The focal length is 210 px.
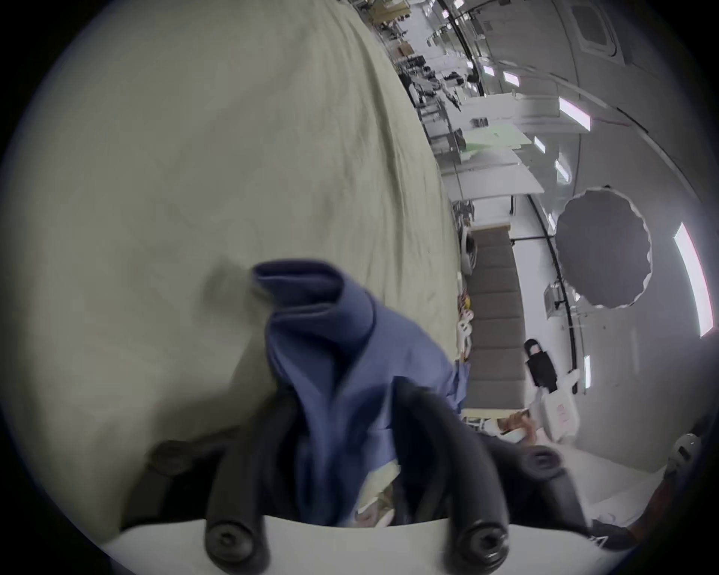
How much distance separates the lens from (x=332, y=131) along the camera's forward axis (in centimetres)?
15.6

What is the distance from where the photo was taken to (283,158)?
0.11 metres

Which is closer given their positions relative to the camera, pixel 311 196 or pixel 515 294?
pixel 311 196

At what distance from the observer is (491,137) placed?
2781 millimetres

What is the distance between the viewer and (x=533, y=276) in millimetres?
5778

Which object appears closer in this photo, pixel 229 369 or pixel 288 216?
pixel 229 369

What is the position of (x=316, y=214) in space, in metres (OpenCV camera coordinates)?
(-0.028, -0.049, 0.133)

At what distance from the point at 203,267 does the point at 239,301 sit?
0.02 m

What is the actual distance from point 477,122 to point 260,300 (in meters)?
6.34

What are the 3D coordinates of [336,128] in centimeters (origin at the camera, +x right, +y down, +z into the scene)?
(-2.1, -14.9, 16.2)

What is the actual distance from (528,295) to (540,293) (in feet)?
1.43

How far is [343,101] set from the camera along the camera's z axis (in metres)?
0.18

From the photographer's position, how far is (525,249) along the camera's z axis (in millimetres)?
6288

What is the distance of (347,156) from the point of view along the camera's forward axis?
0.574 feet

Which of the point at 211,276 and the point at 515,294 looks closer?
the point at 211,276

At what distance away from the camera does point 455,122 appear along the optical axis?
12.748 feet

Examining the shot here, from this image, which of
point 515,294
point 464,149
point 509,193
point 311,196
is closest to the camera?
point 311,196

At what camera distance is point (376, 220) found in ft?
0.71

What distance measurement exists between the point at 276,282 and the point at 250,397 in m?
0.06

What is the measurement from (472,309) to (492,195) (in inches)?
88.12

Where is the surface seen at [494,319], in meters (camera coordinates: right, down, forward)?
(0.714, 0.163, 0.972)

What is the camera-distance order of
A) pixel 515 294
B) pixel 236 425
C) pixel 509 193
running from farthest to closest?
pixel 509 193 → pixel 515 294 → pixel 236 425

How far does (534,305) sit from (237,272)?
791.7 centimetres
